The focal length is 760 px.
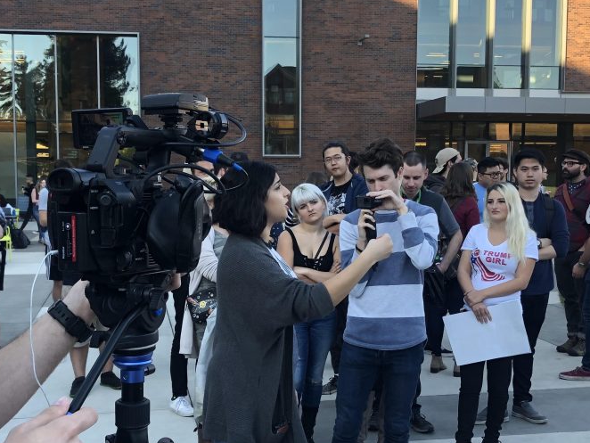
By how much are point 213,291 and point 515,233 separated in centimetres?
206

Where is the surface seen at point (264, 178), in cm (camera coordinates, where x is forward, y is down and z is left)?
(305, -17, 13)

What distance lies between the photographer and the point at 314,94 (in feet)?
77.9

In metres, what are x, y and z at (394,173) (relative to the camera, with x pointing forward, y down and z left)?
(4.15, -0.26, -0.54)

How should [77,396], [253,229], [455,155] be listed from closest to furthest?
[77,396] < [253,229] < [455,155]

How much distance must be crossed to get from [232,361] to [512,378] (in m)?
3.95

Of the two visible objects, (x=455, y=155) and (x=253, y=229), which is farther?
(x=455, y=155)

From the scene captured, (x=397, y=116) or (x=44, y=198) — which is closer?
(x=44, y=198)

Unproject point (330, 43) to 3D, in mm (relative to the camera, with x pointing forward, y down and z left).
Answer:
(23902, -5505, -1071)

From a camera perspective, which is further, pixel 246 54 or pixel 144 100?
pixel 246 54

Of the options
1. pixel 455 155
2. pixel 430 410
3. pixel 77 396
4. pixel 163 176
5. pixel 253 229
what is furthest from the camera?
pixel 455 155

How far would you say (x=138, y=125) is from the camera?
1.85 m

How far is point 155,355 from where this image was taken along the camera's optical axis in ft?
24.7

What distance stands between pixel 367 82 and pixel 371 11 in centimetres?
218

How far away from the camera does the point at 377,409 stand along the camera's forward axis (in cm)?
530

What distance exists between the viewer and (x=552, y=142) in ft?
85.7

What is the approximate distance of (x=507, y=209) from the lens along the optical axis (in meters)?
5.15

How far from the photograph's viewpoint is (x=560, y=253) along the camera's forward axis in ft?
20.7

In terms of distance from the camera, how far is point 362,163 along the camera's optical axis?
420cm

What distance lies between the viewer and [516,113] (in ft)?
79.7

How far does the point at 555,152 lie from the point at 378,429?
2276cm

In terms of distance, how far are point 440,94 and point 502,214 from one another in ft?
66.9

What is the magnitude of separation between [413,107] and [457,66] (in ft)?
6.92
